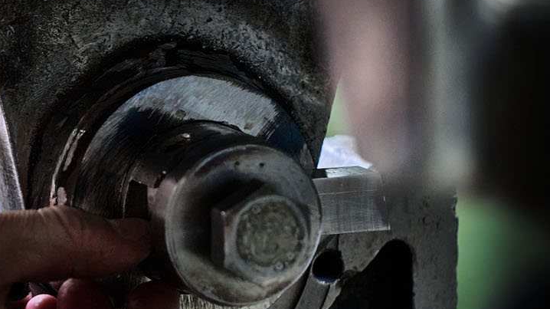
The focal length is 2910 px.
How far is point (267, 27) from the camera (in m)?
1.208
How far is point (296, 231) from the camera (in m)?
1.116
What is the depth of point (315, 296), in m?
1.247
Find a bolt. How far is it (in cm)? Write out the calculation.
Position in the image: (260, 237)
Opposite edges: (211, 223), (309, 250)
Apparent size = √((309 - 211)² + (250 - 223)²) = 102 px
Physical size ≈ 3.9 cm
Distance = focal length · physical size / apparent size = 2910 · 3.9 / 102 = 111.3 cm
